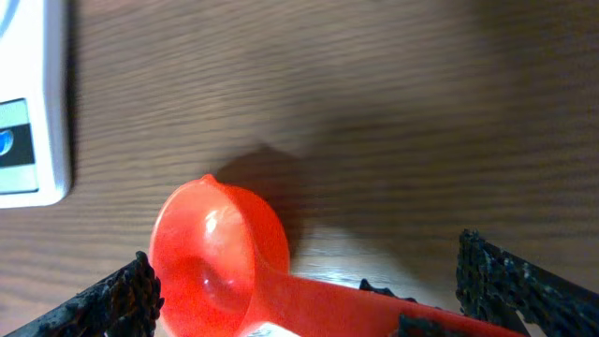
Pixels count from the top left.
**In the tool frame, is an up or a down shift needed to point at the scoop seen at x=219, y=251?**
The gripper should go down.

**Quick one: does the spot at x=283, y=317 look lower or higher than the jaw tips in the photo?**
In the photo, the spot at x=283, y=317 appears lower than the jaw tips.

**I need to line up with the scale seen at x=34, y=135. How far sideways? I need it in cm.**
About 15 cm left.

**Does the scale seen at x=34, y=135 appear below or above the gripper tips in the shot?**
In the shot, the scale seen at x=34, y=135 is above the gripper tips.

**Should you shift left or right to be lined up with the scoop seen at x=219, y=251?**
I'd say left.

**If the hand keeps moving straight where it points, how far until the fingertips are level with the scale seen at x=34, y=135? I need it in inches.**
Estimated 4 in.

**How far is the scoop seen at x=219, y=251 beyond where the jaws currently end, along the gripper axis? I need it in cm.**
It's 4 cm.

